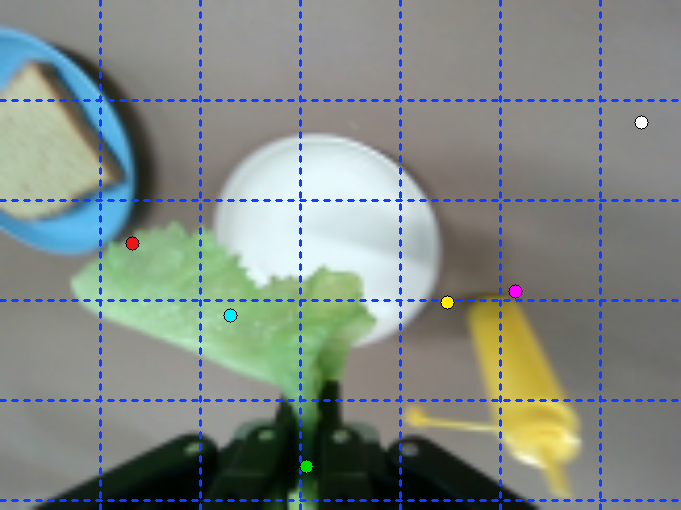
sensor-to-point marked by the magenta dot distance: 0.372 metres
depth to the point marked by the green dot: 0.124 metres
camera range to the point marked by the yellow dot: 0.389 metres
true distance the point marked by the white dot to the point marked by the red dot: 0.347 metres
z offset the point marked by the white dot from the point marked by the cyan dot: 0.169 metres
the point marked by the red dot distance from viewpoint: 0.129 metres
